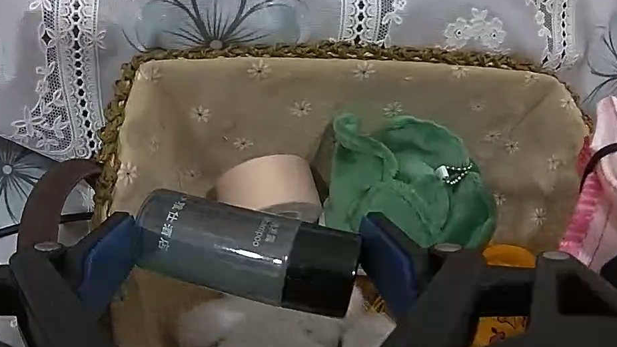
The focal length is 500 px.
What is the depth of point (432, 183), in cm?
20.4
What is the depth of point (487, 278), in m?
0.084
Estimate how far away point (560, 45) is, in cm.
22.8
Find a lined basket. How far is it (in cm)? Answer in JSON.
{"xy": [380, 85], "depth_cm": 21.9}
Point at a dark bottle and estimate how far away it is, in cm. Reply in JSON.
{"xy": [247, 249], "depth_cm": 13.4}
